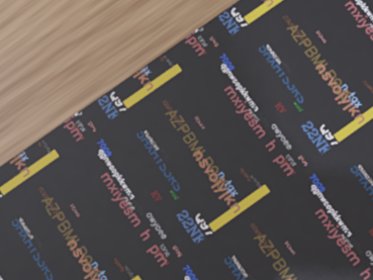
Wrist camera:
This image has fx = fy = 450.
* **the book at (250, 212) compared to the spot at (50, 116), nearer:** The book at (250, 212)
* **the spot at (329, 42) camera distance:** 15 centimetres
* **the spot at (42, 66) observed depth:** 17 centimetres
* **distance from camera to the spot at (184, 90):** 15 centimetres
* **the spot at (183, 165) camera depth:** 15 centimetres
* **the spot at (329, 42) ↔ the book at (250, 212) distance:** 6 centimetres
